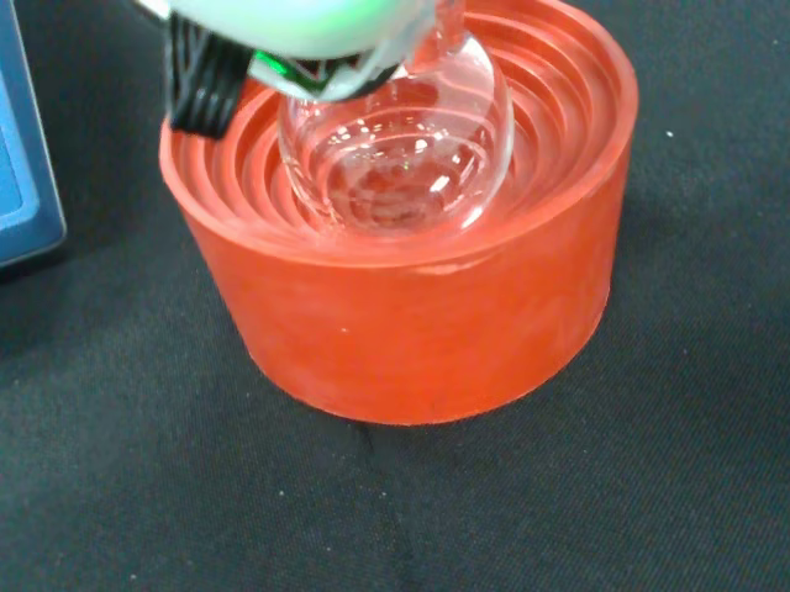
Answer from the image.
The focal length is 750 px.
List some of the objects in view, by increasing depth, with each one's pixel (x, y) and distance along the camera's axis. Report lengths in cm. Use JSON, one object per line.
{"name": "red round flask stand", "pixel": [428, 329], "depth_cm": 13.4}
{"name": "blue device", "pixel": [32, 222], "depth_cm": 18.3}

